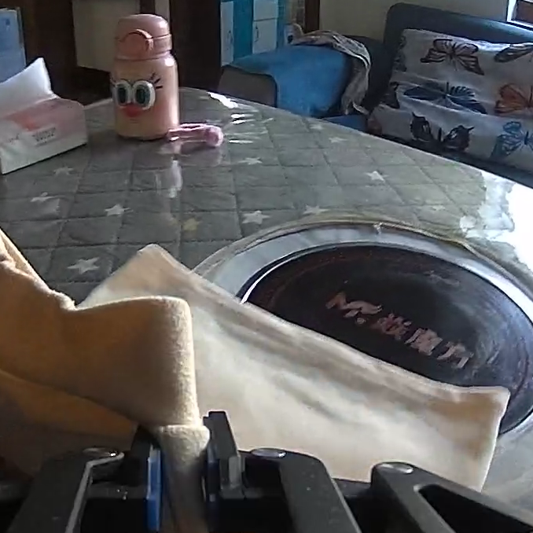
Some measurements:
To set a block down between the dark round inset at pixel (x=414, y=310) and the pink cartoon bottle at pixel (x=143, y=75) in the image, which side of the dark round inset should it go on, left or right? left
If the aim is to nudge the dark round inset so it ends up nearer the pink cartoon bottle at pixel (x=143, y=75), should the gripper contact the dark round inset on its right or left side from the camera's perspective? right
If the camera's far clipping plane were pulled steadily inward, which of the dark round inset or the pink cartoon bottle at pixel (x=143, y=75) would get clipped first? the pink cartoon bottle
Scanning this photo from bottom to top, which of the dark round inset or the pink cartoon bottle at pixel (x=143, y=75) do you reach last? the pink cartoon bottle
